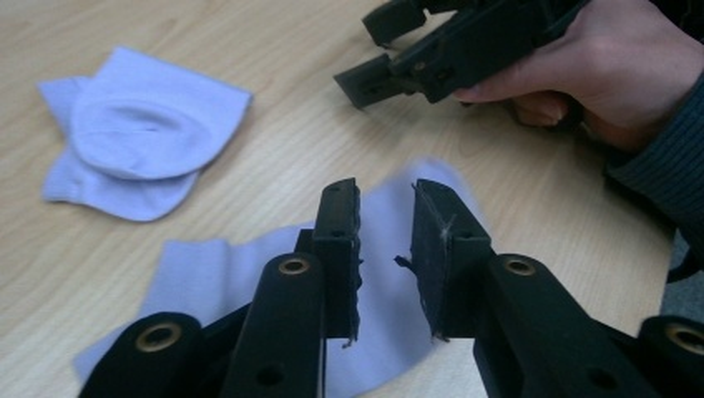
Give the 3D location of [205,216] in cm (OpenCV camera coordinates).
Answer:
(-7.5, 0.9, 18.3)

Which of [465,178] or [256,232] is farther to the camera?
[465,178]

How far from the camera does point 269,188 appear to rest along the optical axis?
7.69 inches

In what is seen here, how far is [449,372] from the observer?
0.515 feet

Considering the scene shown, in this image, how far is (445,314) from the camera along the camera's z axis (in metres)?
0.079

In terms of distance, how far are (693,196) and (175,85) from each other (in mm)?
284

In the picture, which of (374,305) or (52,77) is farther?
(52,77)

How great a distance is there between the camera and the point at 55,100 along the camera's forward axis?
0.187 meters

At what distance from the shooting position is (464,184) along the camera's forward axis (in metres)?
0.210

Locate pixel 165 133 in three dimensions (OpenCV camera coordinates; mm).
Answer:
(-100, -35, 192)

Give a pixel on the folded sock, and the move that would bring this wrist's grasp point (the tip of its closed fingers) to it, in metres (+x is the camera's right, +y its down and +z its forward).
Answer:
(133, 140), offset (-0.123, -0.038, 0.072)

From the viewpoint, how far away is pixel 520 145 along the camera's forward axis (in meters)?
0.232

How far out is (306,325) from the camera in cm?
5.8

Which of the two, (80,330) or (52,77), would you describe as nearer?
(80,330)

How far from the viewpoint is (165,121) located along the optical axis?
0.193 metres

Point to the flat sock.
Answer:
[251, 274]

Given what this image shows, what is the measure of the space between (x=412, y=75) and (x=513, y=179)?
88 mm

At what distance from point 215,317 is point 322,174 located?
0.092 metres

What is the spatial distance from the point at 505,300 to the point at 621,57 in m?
0.172
